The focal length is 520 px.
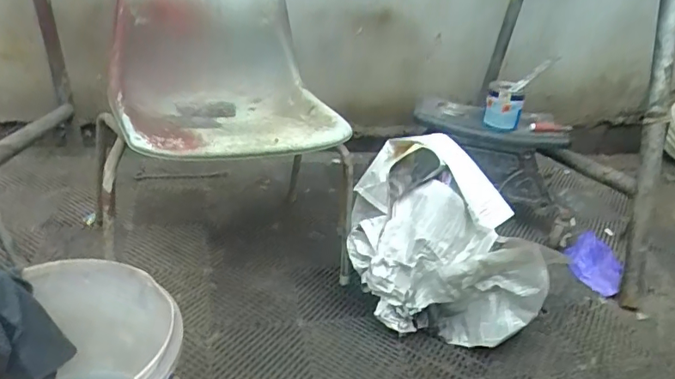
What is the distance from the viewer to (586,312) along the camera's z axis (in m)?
1.296

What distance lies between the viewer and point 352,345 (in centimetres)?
111.8

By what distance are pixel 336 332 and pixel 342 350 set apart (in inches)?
1.95

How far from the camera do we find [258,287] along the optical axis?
1308mm

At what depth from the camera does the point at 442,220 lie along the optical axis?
1.046 metres

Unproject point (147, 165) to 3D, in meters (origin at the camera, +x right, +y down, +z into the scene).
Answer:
(-0.608, -0.078, 1.655)

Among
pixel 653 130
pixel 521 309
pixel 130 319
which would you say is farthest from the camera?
pixel 653 130

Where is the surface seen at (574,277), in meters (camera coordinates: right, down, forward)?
(0.611, 0.227, 1.338)

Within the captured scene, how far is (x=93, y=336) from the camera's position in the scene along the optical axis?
0.832 m

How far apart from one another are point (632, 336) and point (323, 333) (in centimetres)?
74.3

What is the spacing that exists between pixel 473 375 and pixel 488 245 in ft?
0.915

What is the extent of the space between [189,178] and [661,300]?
4.476 ft

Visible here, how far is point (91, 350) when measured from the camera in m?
0.843

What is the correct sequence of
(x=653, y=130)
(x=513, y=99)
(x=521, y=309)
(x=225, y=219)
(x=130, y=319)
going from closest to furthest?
(x=130, y=319) < (x=521, y=309) < (x=653, y=130) < (x=513, y=99) < (x=225, y=219)

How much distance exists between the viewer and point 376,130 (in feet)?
6.597

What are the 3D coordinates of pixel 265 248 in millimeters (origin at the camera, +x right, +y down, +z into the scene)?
(-198, 163, 1432)

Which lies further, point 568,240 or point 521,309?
point 568,240

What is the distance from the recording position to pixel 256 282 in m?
1.332

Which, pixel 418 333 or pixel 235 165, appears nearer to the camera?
pixel 418 333

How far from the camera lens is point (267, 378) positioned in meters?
1.012

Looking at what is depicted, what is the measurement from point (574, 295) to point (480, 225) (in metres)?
0.457

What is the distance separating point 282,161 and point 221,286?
0.559m
